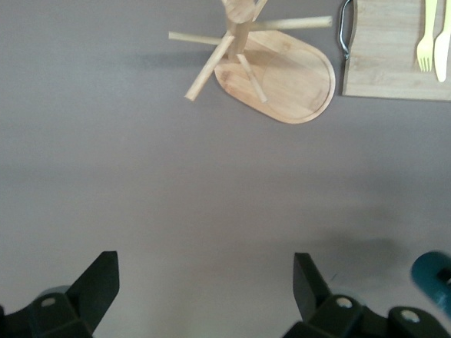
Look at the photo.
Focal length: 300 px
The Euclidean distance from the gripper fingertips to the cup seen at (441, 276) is 448 millimeters.
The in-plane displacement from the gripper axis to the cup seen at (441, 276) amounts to 333 millimeters to the right and 139 millimeters down.
